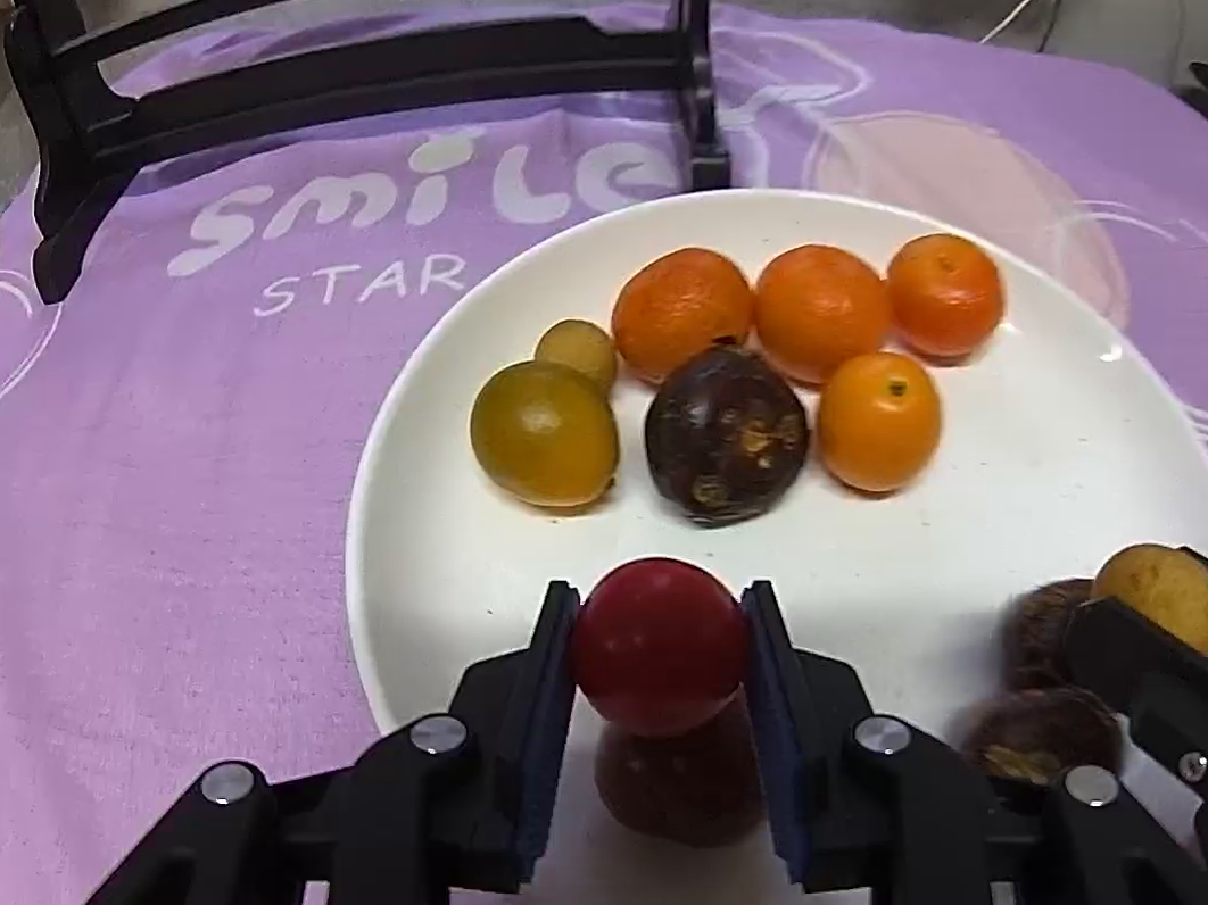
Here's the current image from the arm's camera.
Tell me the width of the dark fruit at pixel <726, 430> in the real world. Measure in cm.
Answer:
4.2
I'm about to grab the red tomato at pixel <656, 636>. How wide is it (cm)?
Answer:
2.8
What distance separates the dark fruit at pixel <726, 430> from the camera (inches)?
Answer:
6.9
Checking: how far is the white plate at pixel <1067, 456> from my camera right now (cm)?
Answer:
20.9
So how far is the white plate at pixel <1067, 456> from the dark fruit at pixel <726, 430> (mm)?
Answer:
128
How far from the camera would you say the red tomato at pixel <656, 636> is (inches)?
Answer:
4.0
